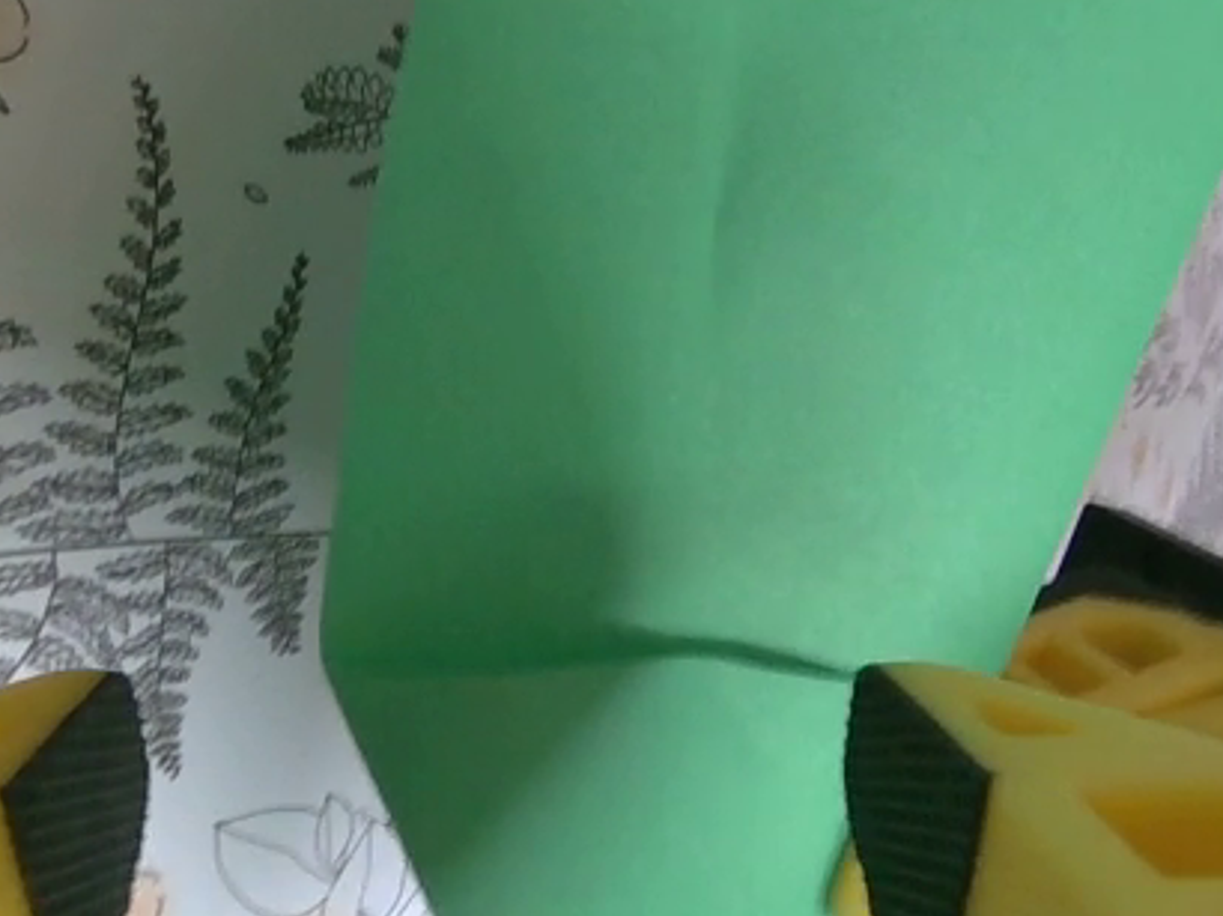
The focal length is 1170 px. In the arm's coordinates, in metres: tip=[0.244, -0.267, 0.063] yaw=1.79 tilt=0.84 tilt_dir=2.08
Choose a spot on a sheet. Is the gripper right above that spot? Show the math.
Sheet: pixel (848, 168)
Going straight down, the gripper lands at: (159, 537)
Gap right in the image ≈ 0.038 m
Gap up in the image ≈ 0.041 m
Image right, in the arm's axes = (cos(yaw), sin(yaw)) = (cos(1.79), sin(1.79)) = (-0.217, 0.976)
Image up, in the arm's axes = (-sin(yaw), cos(yaw)) = (-0.976, -0.217)
Move = gap right × image right + gap up × image up = 0.038 × (-0.217, 0.976) + 0.041 × (-0.976, -0.217) = (-0.048, 0.028) m
New position = tip + move = (0.244, -0.267) + (-0.048, 0.028) = (0.196, -0.239) m
Length of the move = √((-0.048)² + 0.028²) = 0.056 m
Lined up (within 0.02 m)? 0.056 ≥ 0.02, so no
